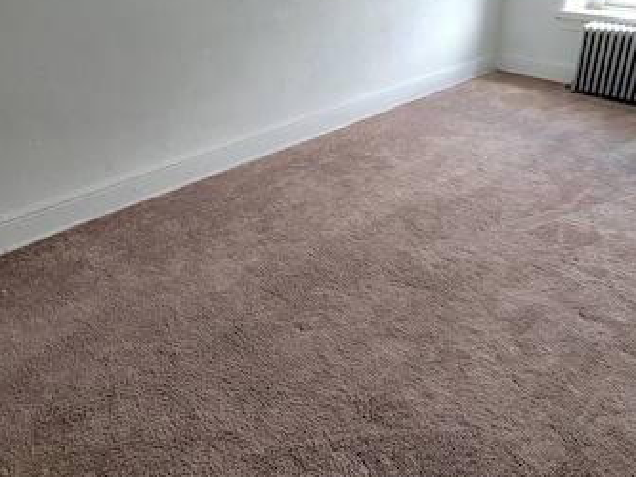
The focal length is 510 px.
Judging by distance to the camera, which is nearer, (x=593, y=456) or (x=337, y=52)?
(x=593, y=456)

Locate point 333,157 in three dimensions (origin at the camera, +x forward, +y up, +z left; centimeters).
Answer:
(274, 46, -9)

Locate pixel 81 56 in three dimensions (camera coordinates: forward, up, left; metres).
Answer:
(1.92, 0.71, 0.90)

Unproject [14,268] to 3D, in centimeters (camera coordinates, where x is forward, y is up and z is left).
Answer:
(191, -9, 107)

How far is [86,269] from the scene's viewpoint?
189 centimetres

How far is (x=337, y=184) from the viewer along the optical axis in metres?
2.46

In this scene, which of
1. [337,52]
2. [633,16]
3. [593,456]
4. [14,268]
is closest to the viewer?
[593,456]

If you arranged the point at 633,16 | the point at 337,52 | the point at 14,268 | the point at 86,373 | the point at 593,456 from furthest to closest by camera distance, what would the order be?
the point at 633,16
the point at 337,52
the point at 14,268
the point at 86,373
the point at 593,456

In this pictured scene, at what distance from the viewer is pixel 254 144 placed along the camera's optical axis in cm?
269

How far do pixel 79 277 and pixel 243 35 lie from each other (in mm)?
1321

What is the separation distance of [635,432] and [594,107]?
2874 millimetres

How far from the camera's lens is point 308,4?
259 cm

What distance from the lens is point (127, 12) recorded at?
6.47 feet

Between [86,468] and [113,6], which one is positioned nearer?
[86,468]

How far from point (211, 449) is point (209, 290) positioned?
1.95 ft

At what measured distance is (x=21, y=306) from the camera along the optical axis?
1730 mm

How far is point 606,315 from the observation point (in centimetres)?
164

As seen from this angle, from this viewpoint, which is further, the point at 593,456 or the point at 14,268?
the point at 14,268

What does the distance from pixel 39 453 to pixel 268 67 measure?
1.92 meters

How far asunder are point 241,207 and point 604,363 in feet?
4.90

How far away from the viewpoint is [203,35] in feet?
7.36

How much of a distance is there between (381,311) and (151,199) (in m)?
1.24

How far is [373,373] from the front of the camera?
1.46 m
